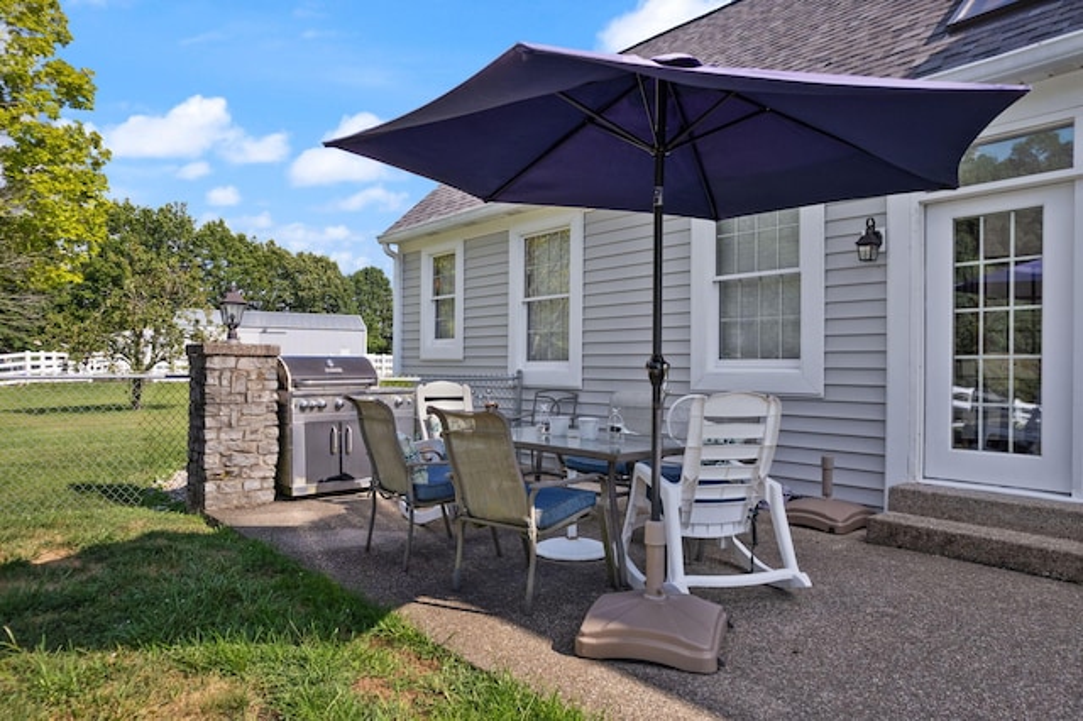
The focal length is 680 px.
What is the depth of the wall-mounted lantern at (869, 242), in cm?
445.3
